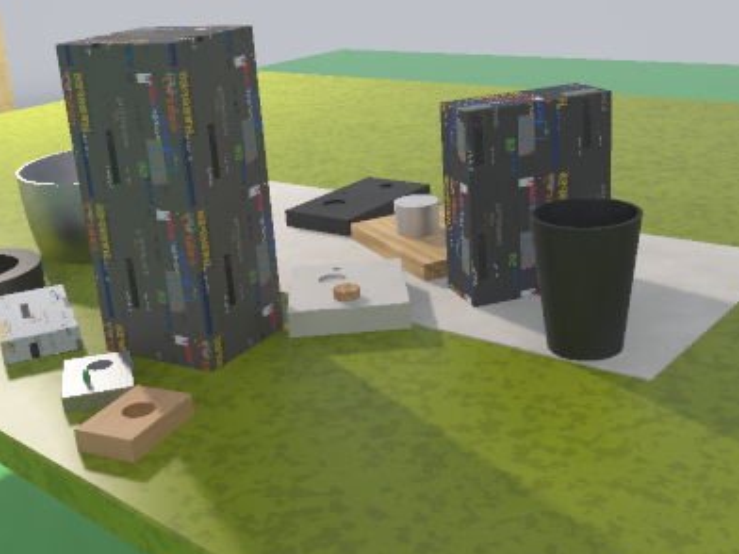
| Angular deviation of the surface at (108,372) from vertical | 83° |
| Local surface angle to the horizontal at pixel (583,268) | 83° |
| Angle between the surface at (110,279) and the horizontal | 90° |
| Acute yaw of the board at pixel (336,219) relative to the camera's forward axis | 39° |
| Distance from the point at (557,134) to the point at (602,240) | 5.8 inches |
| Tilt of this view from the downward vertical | 70° |
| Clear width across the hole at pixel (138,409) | 0.9 inches |
